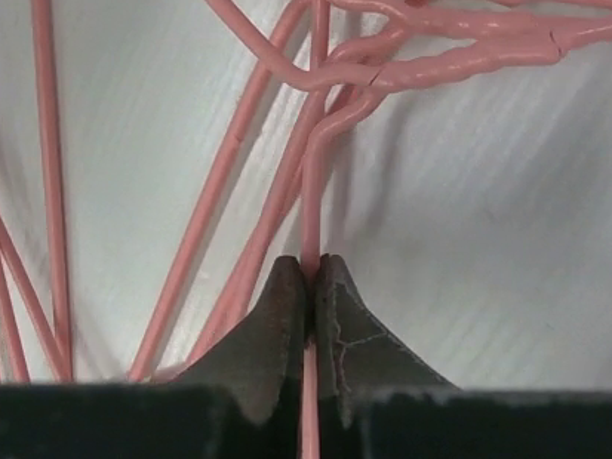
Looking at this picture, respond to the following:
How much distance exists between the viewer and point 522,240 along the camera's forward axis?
0.15 meters

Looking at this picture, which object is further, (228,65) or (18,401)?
(228,65)

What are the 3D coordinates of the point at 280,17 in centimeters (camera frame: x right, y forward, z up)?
(-0.6, 14.7, 5.0)

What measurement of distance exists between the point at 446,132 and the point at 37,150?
118 millimetres

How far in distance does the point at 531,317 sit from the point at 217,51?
0.10 m

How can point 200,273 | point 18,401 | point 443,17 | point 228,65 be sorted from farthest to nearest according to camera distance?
point 200,273
point 228,65
point 443,17
point 18,401

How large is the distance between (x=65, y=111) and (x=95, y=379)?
0.09 metres

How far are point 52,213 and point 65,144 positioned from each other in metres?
0.02

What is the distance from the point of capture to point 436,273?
0.512ft

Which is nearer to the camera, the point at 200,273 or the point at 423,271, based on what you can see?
the point at 423,271

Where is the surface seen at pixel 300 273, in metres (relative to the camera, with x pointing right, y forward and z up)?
(-0.001, 0.130, -0.009)

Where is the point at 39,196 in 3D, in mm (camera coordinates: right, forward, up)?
(-80, 192, 10)

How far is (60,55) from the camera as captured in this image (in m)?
0.17

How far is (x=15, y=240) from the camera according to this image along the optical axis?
0.20 meters

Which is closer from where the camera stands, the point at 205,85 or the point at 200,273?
the point at 205,85

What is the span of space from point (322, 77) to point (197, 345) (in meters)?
0.09

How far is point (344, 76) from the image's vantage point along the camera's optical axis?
14.3 cm

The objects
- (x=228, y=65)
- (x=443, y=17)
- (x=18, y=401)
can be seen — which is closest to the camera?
(x=18, y=401)

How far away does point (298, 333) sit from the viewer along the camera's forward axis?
0.10 meters

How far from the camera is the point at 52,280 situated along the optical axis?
19.9cm

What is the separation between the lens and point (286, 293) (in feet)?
0.38

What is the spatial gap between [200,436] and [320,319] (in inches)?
2.95

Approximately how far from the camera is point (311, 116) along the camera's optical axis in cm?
15.2
